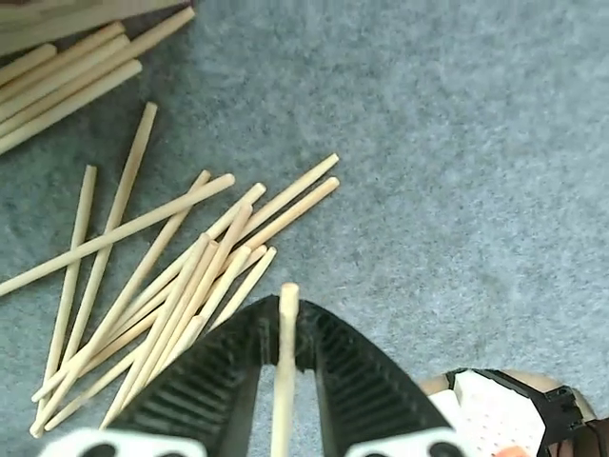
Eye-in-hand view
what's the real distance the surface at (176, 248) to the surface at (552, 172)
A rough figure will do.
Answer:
~19 cm.
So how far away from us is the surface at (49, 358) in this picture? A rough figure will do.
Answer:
~25 cm.
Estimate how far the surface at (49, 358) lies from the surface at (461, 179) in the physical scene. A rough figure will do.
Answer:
~25 cm.
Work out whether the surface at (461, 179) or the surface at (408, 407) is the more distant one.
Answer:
The surface at (461, 179).
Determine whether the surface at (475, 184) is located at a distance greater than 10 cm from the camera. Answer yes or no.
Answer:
Yes.
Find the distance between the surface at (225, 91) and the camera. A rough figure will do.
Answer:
~19 cm.
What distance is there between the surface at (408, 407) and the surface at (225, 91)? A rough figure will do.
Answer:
~15 cm.
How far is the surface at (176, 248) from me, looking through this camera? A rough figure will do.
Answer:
~22 cm.
